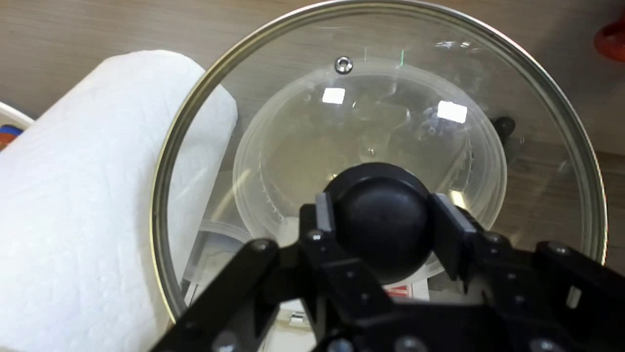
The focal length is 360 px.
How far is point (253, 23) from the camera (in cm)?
32.5
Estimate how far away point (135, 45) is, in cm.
35.0
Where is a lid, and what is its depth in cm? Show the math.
Position in the image: (450, 99)
Edges: (156, 173), (576, 116)
Apparent size = √((576 − 156)² + (173 − 116)²) = 424 px
Actual size ≈ 24.3 cm
Distance = focal length × actual size / apparent size = 360 × 24.3 / 424 = 20.6 cm
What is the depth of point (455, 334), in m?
0.086
